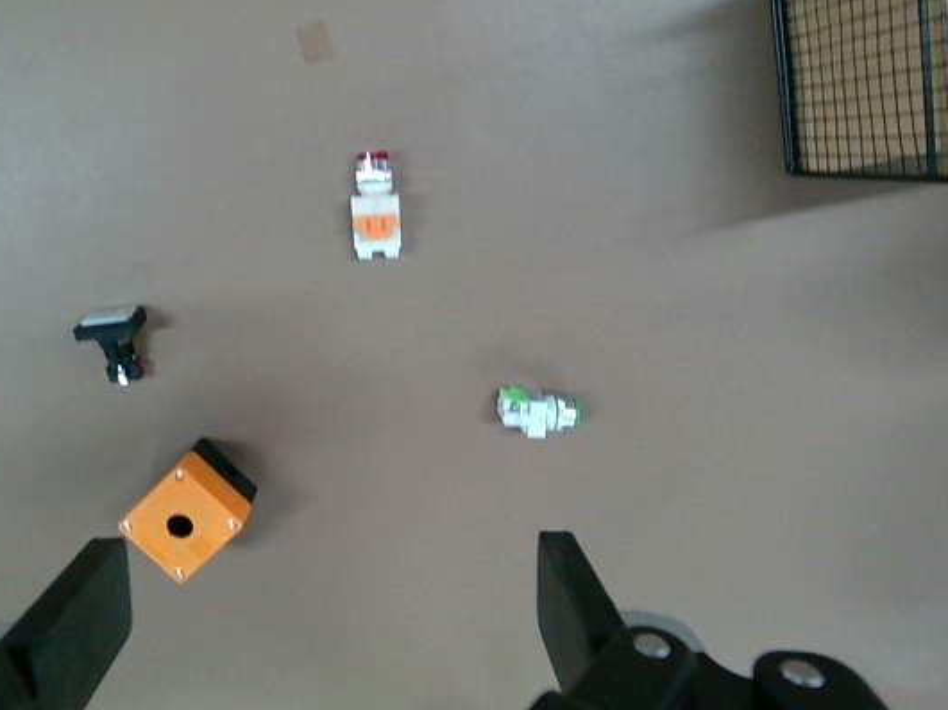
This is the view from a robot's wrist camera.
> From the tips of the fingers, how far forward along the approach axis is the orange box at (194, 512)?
37.9 centimeters
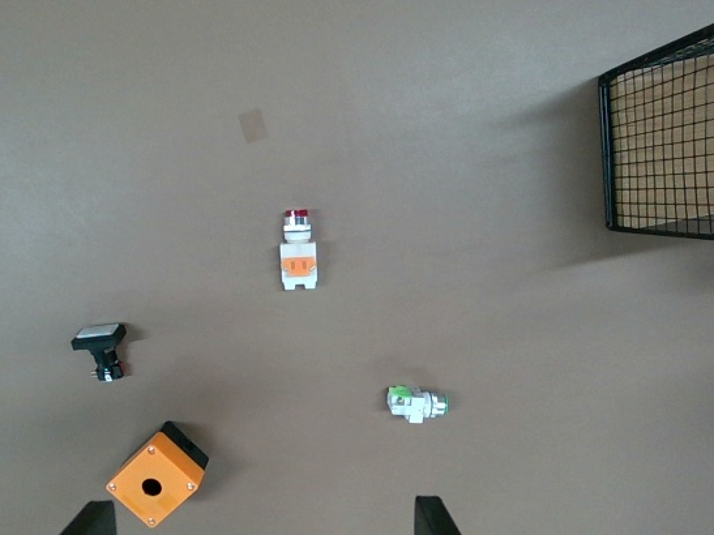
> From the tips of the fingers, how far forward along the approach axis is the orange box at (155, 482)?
38.5 centimeters
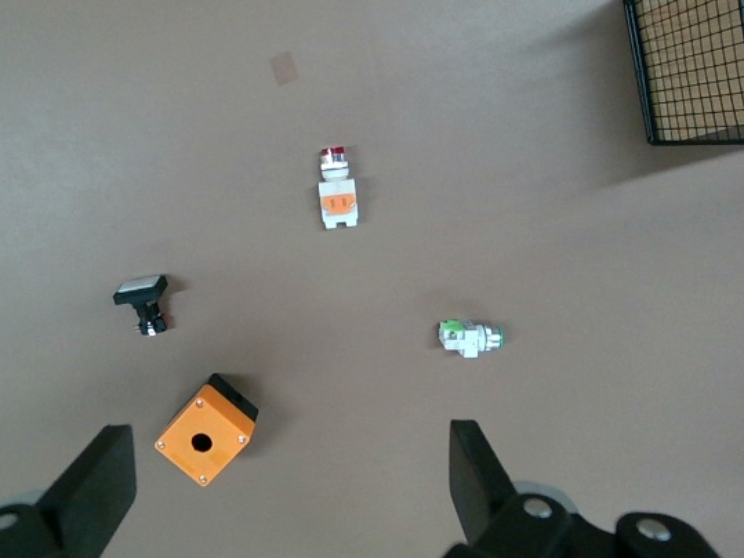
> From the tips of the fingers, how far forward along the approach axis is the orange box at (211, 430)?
37.8 centimeters
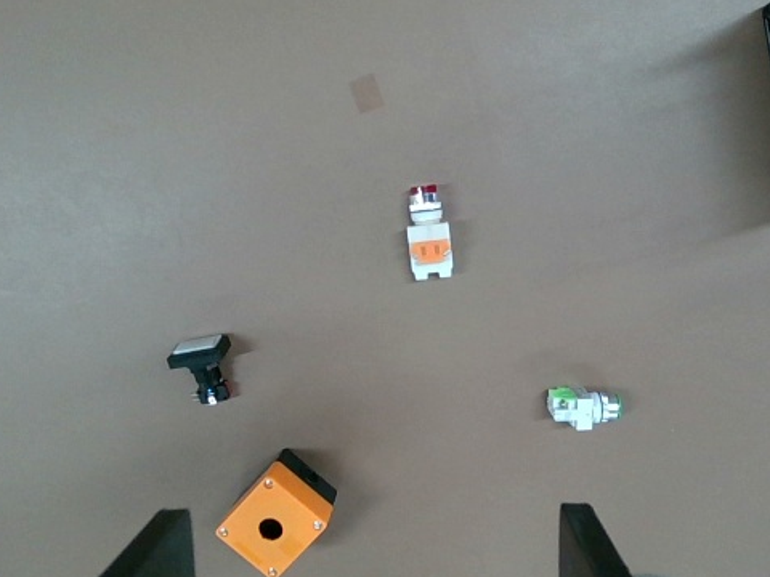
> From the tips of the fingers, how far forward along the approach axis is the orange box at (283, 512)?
37.6 centimeters
